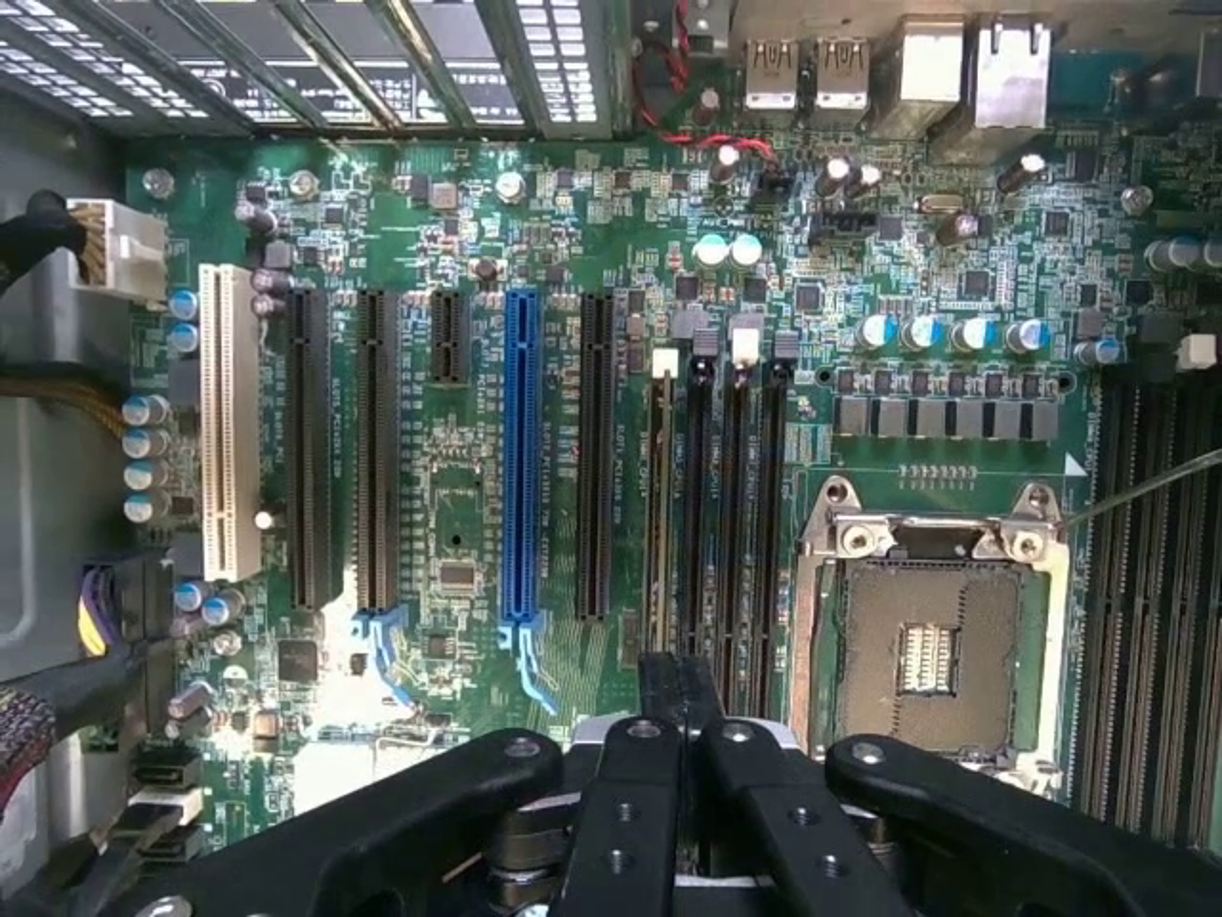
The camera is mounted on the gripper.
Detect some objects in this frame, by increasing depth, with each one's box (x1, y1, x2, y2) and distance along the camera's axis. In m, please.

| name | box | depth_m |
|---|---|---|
| red wire | [632, 0, 777, 160] | 0.177 |
| white power connector | [67, 199, 166, 311] | 0.193 |
| green motherboard | [128, 124, 1212, 846] | 0.208 |

